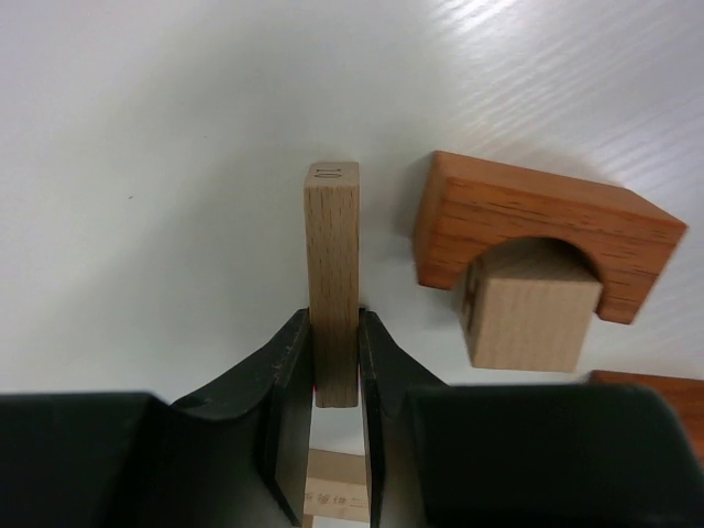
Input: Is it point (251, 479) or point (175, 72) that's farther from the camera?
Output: point (175, 72)
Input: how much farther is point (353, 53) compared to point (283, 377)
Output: around 29 millimetres
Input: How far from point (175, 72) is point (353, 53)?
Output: around 50 millimetres
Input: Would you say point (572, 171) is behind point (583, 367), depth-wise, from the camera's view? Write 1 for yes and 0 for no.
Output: 0
